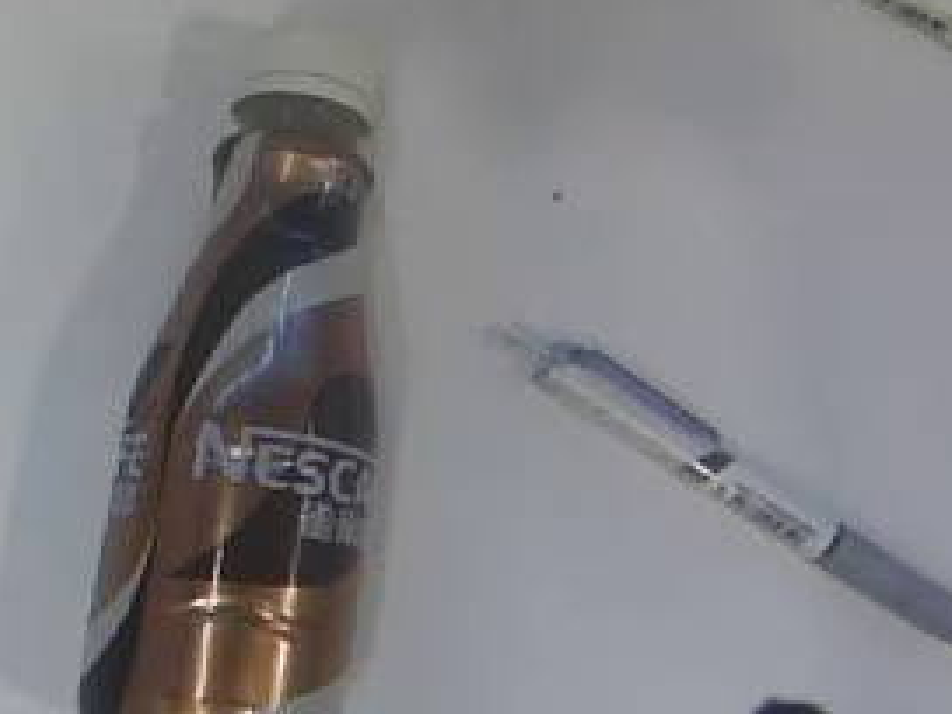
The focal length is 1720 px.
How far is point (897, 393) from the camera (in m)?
0.439
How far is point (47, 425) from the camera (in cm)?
40.7
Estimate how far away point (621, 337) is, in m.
0.430
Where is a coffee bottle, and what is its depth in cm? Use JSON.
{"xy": [253, 484], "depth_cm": 35.6}
